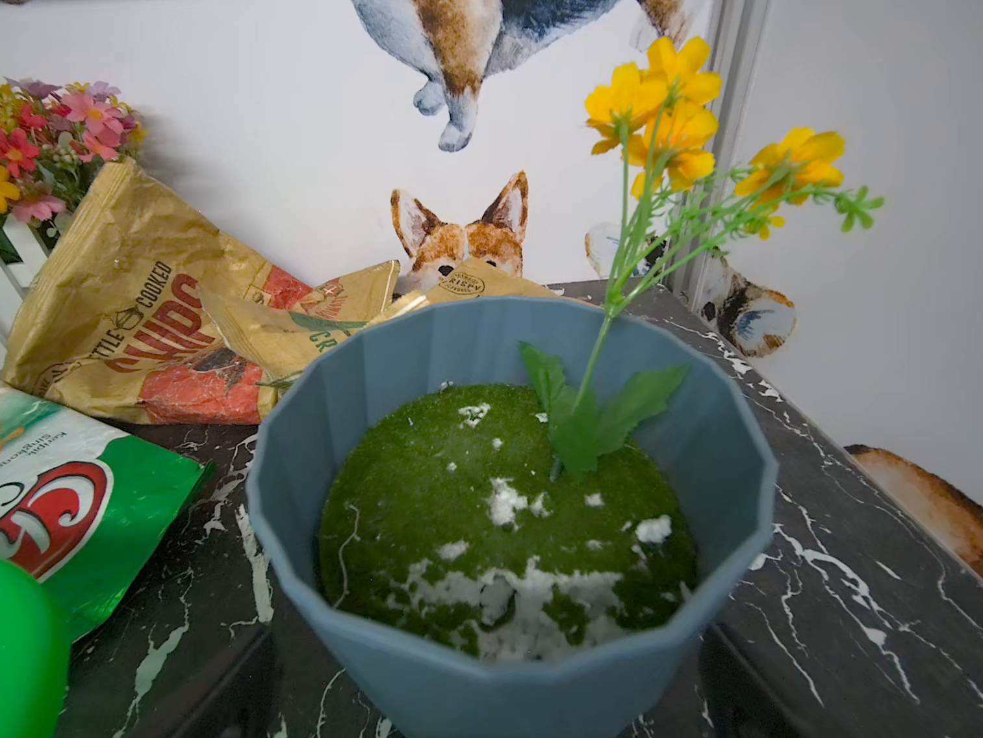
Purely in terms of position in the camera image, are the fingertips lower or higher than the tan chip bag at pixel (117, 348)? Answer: lower
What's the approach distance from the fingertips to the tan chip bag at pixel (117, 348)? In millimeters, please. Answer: 280 mm
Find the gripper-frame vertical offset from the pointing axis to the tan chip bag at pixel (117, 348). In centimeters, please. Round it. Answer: 4 cm down
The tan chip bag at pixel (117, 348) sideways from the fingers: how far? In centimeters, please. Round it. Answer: 32 cm to the left
